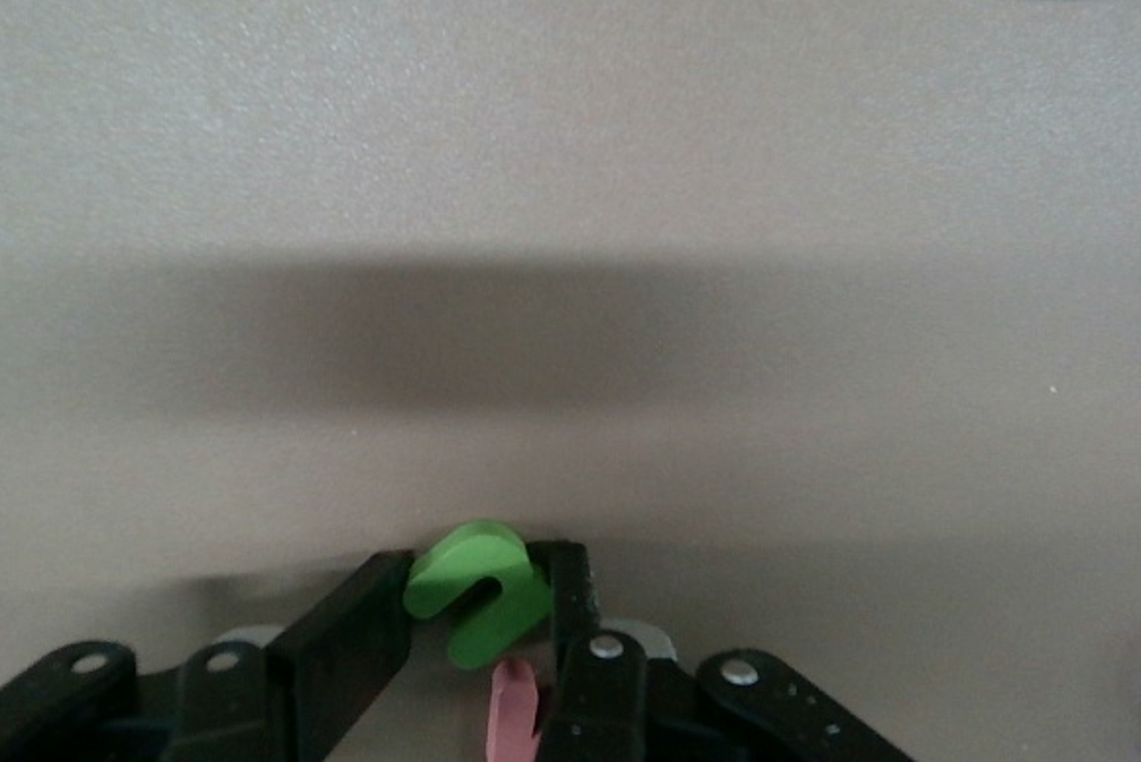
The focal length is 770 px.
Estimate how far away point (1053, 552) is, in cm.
17.3
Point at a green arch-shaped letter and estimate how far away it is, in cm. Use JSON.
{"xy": [508, 599], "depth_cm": 14.5}
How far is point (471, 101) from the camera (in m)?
0.142
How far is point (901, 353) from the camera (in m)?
0.161
